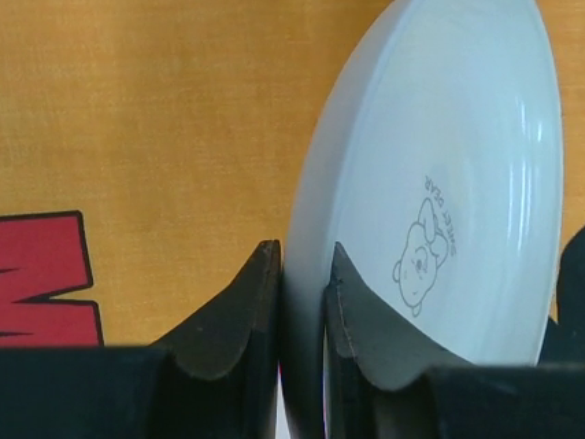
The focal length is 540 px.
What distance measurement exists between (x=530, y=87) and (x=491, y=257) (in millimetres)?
70

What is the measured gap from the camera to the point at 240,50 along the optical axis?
0.712 feet

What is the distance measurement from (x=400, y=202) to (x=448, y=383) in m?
0.153

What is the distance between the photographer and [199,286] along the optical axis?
240 millimetres

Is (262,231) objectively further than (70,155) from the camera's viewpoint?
Yes

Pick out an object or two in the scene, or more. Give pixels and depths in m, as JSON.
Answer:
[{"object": "plate", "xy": [455, 161], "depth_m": 0.194}]

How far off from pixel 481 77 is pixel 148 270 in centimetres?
15.6

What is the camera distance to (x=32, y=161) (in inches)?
8.49

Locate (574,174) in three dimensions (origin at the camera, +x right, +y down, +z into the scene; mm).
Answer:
(137, -22, 256)

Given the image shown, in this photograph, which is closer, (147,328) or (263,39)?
(263,39)

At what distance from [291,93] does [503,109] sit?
85 mm

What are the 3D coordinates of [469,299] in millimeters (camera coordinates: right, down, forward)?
(73, 33, 222)

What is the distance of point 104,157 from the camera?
220 mm

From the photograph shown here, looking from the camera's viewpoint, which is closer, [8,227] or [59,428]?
[59,428]

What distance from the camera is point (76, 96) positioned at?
0.696ft

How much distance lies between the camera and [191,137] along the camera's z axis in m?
0.223

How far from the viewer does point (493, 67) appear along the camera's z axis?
18.6 centimetres

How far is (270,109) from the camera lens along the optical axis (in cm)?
22.5
